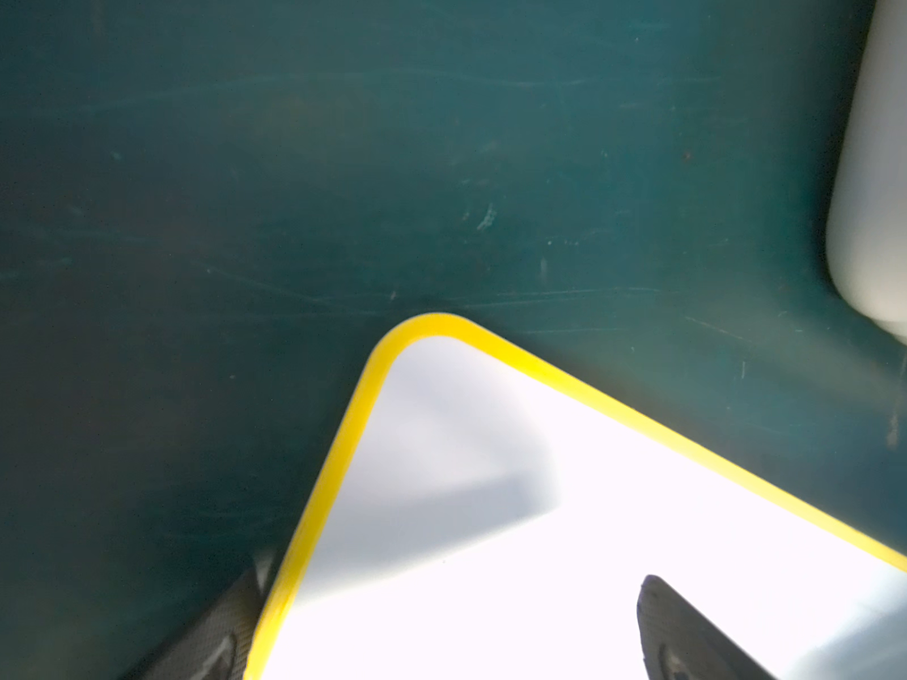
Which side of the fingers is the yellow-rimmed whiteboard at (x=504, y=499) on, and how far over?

right: 1.7 cm

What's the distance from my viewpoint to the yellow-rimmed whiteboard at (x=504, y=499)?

approximately 11.6 cm

